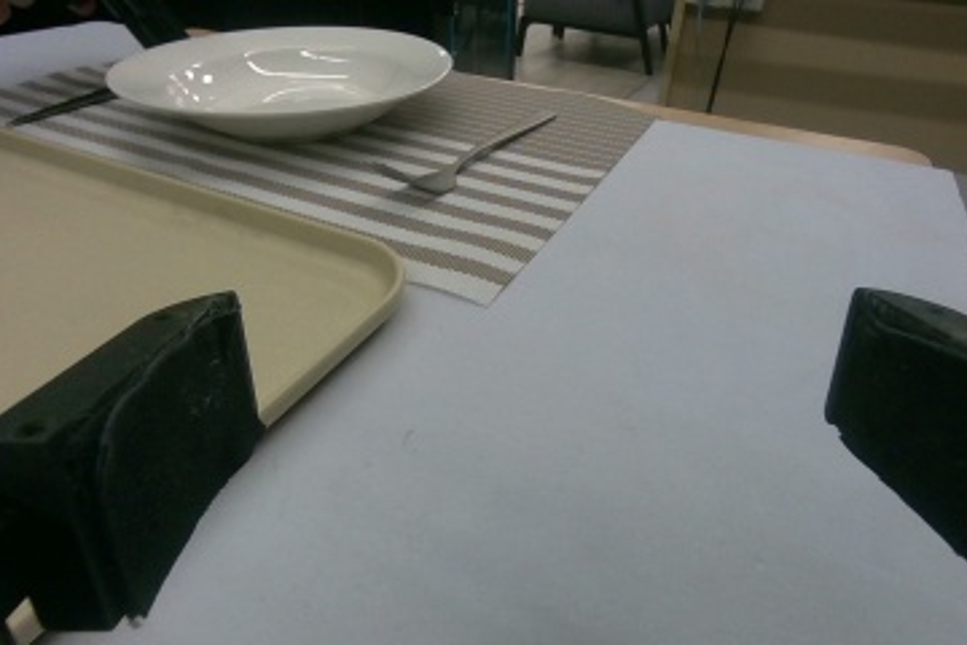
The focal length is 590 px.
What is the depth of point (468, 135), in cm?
38.5
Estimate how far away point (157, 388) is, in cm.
6.4
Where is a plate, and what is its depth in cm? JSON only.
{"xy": [280, 65], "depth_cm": 44.2}
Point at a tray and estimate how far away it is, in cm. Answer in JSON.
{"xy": [132, 256], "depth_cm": 25.0}
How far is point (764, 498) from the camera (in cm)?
16.3
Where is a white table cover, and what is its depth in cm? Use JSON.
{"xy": [629, 404], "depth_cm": 19.2}
